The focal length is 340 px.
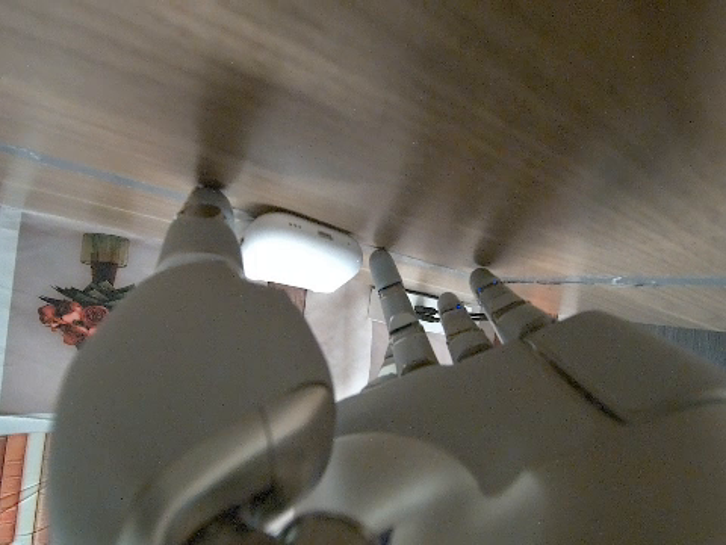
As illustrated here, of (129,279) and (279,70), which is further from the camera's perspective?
(129,279)

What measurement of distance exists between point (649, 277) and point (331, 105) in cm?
15.4

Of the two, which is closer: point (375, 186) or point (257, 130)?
point (257, 130)

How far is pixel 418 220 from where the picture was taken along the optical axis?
0.404 feet

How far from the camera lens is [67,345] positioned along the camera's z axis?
13.74 inches

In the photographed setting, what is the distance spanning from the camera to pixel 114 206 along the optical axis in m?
0.223

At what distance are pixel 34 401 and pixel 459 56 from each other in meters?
0.470

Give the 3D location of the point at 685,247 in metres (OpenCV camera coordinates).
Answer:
(0.097, -0.007, 0.100)

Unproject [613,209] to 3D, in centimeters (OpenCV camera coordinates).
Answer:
(6.2, -1.4, 8.3)

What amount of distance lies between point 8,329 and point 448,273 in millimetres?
418

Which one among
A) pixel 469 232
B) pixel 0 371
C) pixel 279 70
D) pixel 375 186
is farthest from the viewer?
pixel 0 371

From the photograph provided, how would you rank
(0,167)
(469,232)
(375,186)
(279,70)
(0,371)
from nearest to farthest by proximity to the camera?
(279,70) → (375,186) → (469,232) → (0,167) → (0,371)

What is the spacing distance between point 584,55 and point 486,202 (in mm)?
54

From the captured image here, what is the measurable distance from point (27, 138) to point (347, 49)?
0.128 metres

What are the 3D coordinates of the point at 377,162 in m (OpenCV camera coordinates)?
(0.004, -0.024, 0.083)

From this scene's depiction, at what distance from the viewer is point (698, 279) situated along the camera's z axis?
0.131 meters

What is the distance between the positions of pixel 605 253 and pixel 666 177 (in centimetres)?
6.4

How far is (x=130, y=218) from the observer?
259mm

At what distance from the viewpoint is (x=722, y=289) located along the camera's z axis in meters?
0.140

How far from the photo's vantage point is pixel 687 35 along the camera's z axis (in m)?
0.037

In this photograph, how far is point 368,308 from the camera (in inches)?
19.57

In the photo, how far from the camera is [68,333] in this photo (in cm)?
34.9

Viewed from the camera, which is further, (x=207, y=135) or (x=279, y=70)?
(x=207, y=135)
